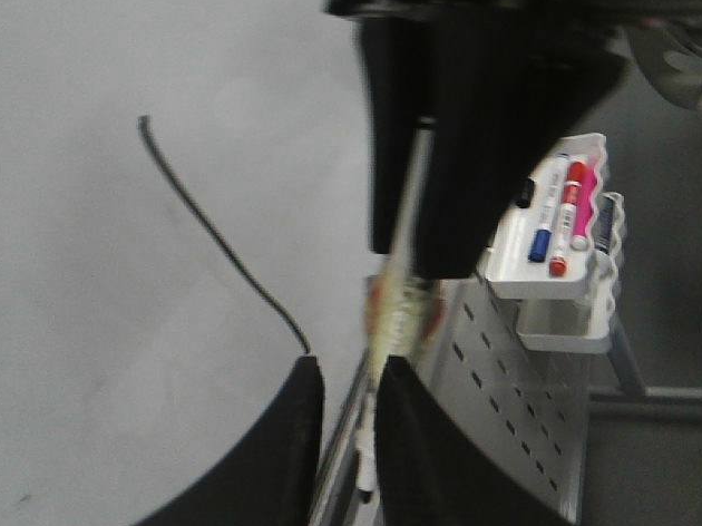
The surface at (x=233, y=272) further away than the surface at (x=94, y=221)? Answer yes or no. Yes.
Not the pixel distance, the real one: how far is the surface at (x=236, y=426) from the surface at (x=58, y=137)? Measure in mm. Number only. 141
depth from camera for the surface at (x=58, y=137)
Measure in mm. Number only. 197
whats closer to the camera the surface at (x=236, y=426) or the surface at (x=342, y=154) surface at (x=236, y=426)
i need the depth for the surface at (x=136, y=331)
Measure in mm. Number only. 215
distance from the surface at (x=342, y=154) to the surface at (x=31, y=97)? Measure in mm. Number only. 176
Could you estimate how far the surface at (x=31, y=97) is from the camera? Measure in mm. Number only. 191
